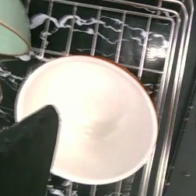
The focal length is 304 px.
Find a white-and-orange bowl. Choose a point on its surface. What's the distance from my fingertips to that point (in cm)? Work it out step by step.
Where the fingertips would meet: pixel (127, 112), depth ≈ 14.9 cm
White-and-orange bowl: pixel (88, 116), depth ≈ 28.2 cm
Forward = object depth - fingertip depth = 28.2 - 14.9 = 13.3 cm
Right of the fingertips ≈ -3.8 cm
Down from the fingertips ≈ 2.1 cm
Straight-line distance = √(forward² + right² + down²) = √(13.3² + (-3.8)² + 2.1²) = 14.0 cm
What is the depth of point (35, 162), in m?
0.11
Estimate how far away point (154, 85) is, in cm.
37.7
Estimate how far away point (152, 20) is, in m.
0.38
